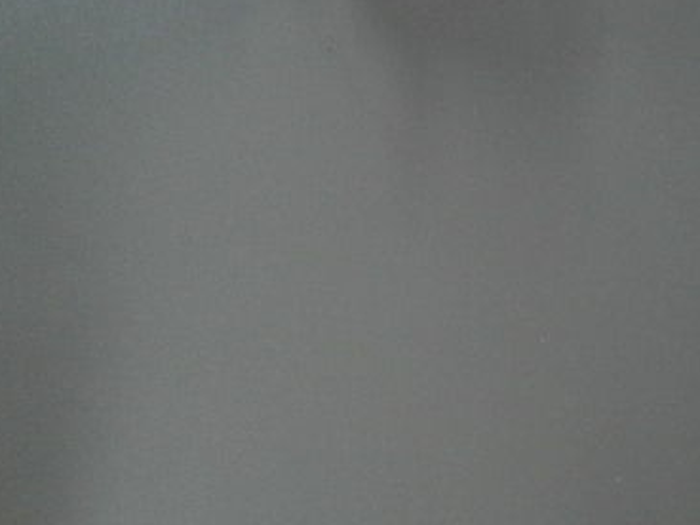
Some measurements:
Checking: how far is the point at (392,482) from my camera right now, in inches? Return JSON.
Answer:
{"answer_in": 15.1}
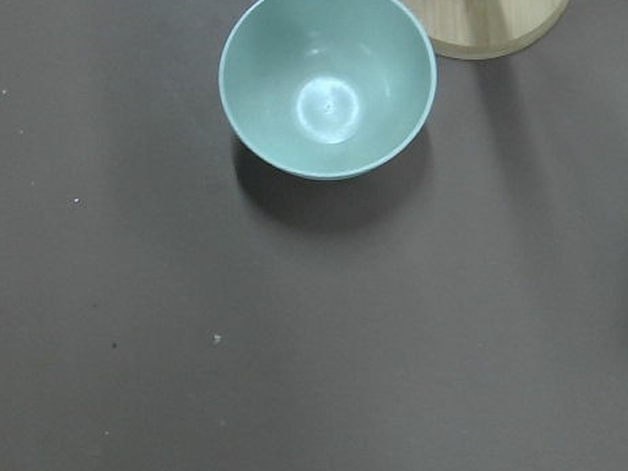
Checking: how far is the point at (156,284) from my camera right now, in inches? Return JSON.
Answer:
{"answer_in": 16.6}
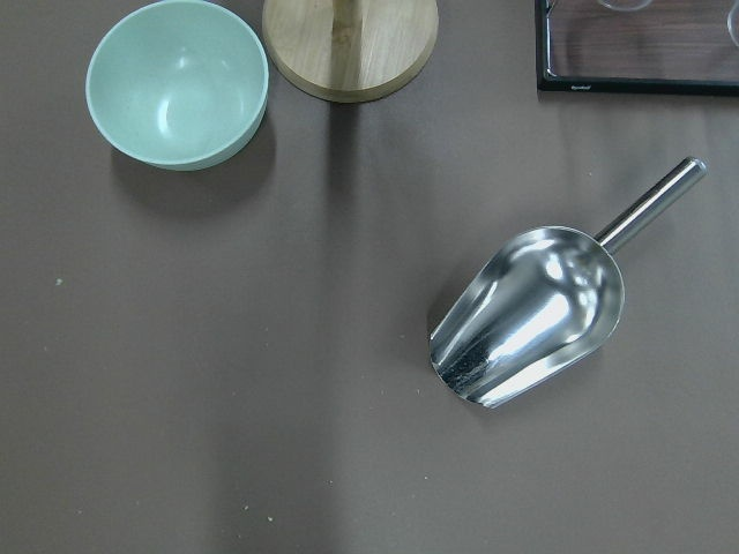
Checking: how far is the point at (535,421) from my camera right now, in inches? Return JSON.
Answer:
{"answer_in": 16.0}
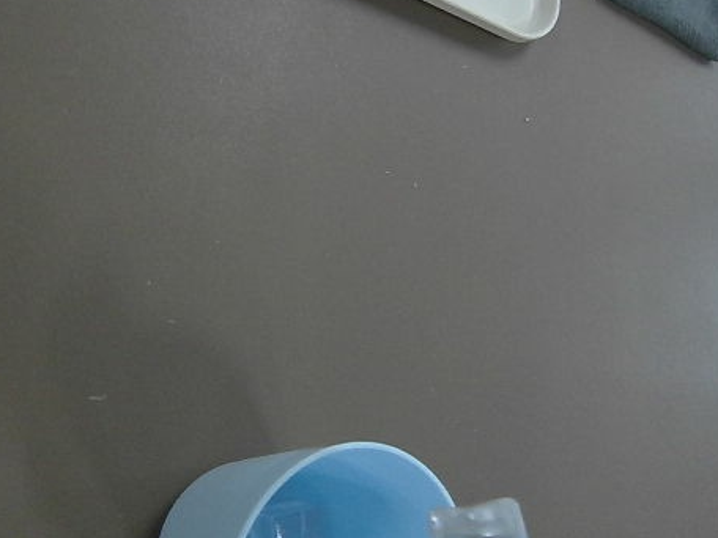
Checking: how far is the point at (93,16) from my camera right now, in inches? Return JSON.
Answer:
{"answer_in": 10.5}
